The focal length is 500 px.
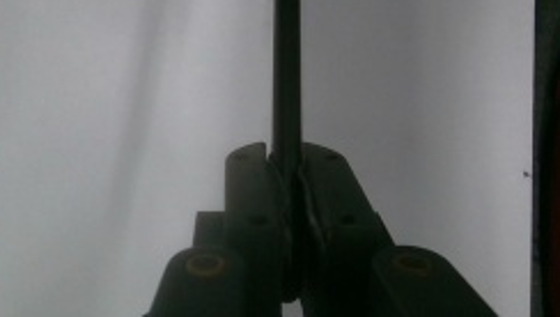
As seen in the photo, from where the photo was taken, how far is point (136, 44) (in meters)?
0.15

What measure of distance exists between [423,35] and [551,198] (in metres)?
0.11

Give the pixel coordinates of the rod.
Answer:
(283, 51)

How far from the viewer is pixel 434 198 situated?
167mm

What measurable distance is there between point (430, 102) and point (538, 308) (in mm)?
117

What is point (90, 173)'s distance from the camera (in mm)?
144

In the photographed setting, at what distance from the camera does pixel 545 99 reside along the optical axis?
0.26m

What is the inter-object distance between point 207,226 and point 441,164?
0.10m

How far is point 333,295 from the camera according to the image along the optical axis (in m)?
0.08

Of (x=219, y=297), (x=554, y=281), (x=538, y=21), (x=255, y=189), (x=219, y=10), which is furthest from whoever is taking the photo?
(x=538, y=21)

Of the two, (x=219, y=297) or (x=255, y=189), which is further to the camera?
(x=255, y=189)

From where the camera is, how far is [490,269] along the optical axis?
0.544 feet

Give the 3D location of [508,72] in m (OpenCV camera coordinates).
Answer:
(0.080, -0.030, 0.182)

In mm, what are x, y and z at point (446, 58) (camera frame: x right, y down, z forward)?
(57, -35, 178)

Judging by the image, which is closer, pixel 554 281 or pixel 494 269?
pixel 494 269

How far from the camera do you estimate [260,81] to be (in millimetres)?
162

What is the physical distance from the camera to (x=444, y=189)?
168 millimetres

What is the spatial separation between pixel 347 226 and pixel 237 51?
0.10 meters
